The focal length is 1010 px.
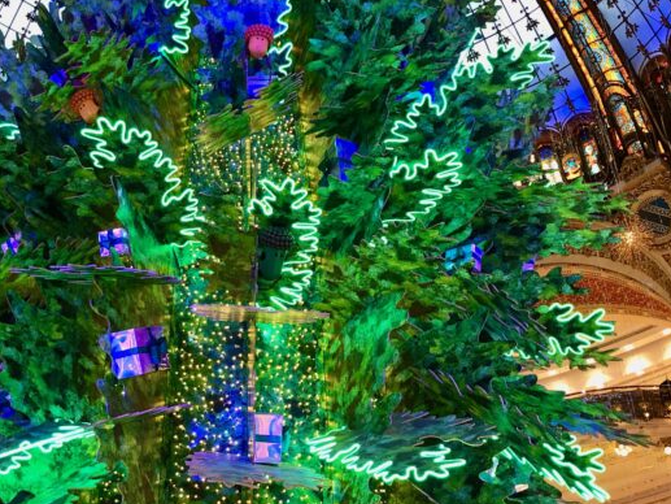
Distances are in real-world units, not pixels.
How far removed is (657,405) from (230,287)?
46.8ft

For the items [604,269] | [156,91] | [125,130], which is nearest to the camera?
[125,130]

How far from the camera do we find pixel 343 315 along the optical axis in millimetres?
5486

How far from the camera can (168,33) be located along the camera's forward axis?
584 cm

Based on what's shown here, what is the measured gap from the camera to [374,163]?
5259 mm

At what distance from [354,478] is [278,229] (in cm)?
135

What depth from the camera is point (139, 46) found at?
5890 millimetres

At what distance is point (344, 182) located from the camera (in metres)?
5.30

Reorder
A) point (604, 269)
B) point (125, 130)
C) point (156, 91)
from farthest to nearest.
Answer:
point (604, 269), point (156, 91), point (125, 130)

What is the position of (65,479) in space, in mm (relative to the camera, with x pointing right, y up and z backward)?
(-1326, -1120, -4823)

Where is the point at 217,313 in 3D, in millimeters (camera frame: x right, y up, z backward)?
(-645, -336, -5434)

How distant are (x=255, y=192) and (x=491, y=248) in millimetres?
1475

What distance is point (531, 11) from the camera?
1880cm

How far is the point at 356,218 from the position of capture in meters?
5.32

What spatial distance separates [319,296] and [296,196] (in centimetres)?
61

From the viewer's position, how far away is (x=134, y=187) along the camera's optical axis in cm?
504

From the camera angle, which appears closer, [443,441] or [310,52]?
[443,441]

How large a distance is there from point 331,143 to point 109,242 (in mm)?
1487

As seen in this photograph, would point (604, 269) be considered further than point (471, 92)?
Yes

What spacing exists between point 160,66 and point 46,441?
2.35 meters

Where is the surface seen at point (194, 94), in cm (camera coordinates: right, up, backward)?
(-85, 94, -600)

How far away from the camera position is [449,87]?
18.9 feet
